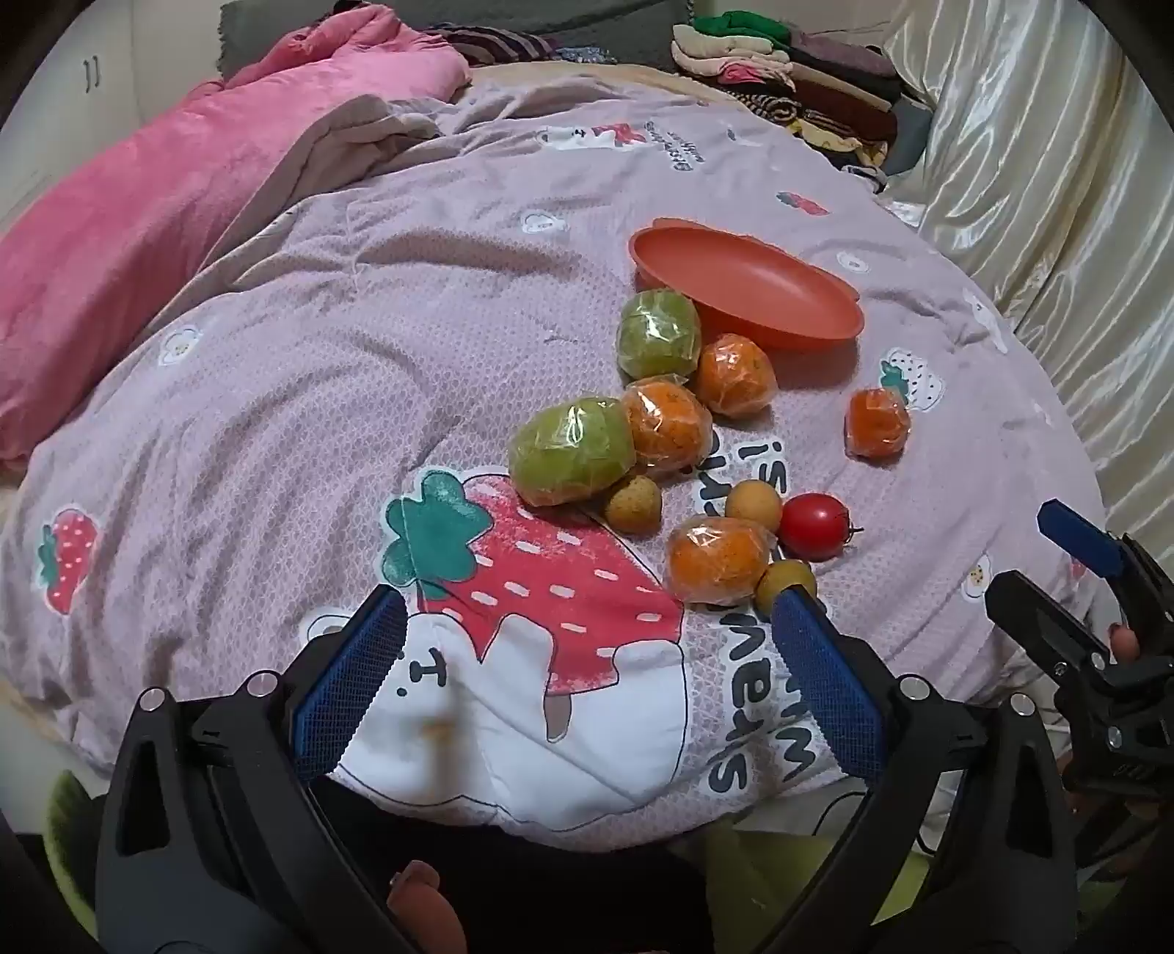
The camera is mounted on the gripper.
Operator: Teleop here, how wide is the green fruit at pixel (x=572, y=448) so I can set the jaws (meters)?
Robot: 0.048 meters.
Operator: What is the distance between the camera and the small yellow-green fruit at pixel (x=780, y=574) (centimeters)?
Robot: 16.1 centimeters.
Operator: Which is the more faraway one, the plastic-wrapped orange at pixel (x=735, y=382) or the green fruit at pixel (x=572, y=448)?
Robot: The plastic-wrapped orange.
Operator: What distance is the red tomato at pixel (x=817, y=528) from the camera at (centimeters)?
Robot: 17.4 centimeters.
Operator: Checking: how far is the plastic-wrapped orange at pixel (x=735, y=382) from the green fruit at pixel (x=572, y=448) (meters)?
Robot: 0.092 meters.
